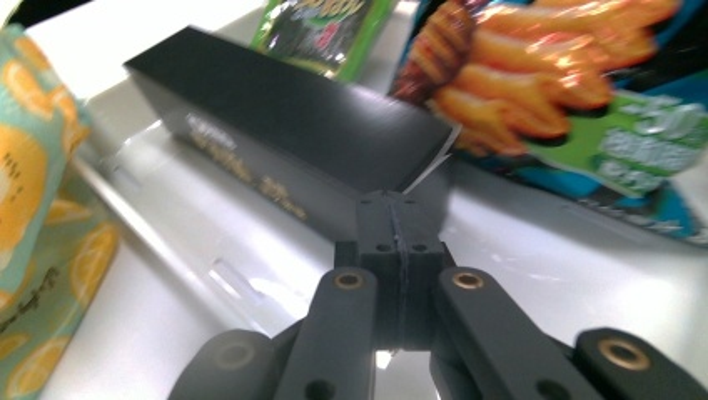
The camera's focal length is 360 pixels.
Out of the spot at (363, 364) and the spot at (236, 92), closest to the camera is the spot at (363, 364).
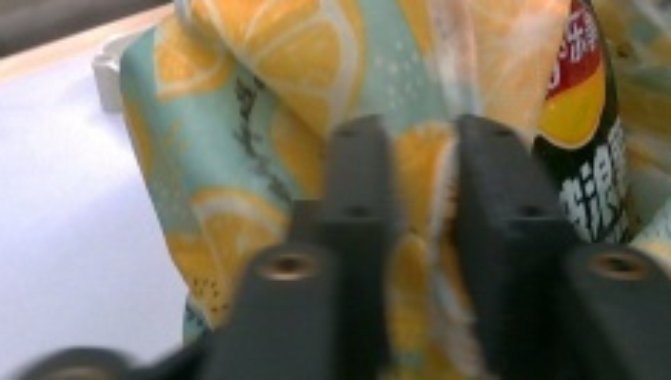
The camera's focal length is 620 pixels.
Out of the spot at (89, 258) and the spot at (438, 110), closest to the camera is the spot at (438, 110).
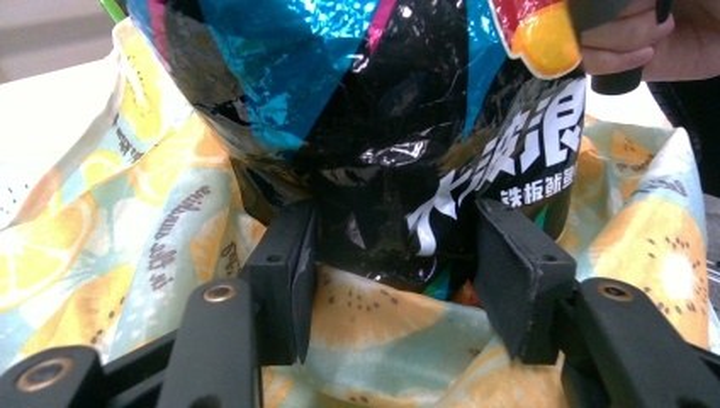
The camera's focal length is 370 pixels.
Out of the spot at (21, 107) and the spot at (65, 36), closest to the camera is the spot at (21, 107).
